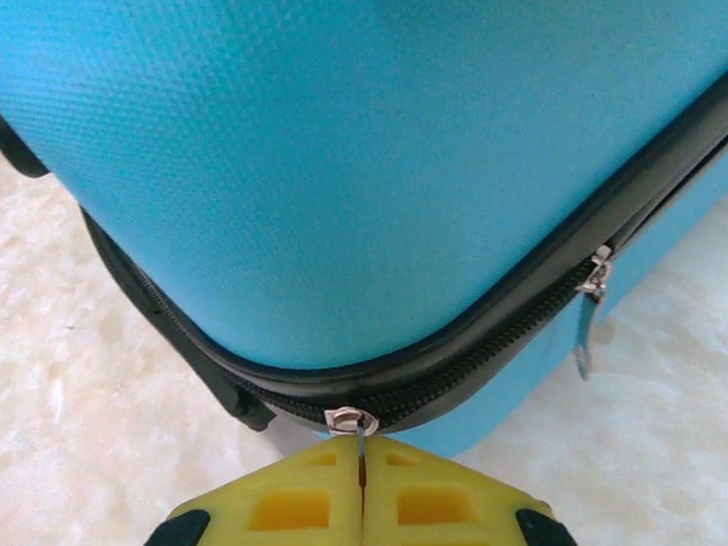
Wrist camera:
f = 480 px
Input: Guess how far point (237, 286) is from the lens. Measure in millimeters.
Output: Around 80 millimeters
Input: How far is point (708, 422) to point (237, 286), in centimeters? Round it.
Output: Around 19 centimeters
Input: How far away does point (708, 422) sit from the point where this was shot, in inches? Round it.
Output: Around 7 inches
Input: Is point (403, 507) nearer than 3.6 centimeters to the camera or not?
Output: No
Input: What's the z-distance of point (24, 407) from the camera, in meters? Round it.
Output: Around 0.26 meters
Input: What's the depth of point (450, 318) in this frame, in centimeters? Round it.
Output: Around 10 centimeters
